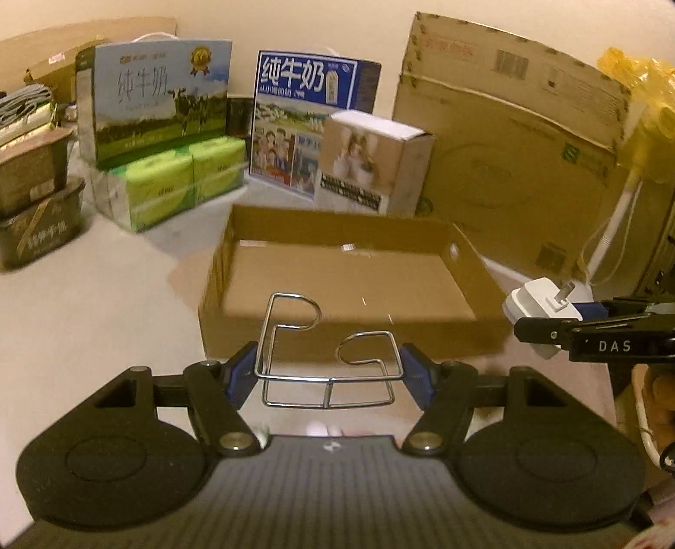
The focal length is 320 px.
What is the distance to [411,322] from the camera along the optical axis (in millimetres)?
287

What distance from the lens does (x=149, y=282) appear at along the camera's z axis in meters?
0.357

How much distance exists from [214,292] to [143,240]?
214 millimetres

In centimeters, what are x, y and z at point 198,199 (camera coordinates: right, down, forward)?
(-24.6, -13.2, 52.1)

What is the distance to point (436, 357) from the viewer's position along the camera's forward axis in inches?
13.05

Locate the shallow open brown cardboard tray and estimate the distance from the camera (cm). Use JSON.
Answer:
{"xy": [353, 273], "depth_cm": 44.3}

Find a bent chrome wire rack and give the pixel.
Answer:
[329,380]

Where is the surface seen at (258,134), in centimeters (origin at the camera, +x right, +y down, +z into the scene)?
(-16.2, -28.7, 60.5)

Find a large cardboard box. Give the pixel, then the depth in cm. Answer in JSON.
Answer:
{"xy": [513, 160], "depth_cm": 44.3}

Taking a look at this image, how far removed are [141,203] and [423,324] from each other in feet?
1.381

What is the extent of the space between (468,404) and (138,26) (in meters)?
1.911

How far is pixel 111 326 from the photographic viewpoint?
289mm

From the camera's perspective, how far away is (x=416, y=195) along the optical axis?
1.757 ft

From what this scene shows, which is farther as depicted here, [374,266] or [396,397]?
[374,266]

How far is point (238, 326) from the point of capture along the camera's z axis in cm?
26.4

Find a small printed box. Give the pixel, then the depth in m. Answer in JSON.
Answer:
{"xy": [375, 165], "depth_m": 0.432}

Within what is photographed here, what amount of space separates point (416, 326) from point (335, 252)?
0.213 m

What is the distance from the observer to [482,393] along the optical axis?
0.274 feet

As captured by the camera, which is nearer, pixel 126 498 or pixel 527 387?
pixel 126 498

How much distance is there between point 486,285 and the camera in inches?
15.31

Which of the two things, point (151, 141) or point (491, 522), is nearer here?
point (491, 522)
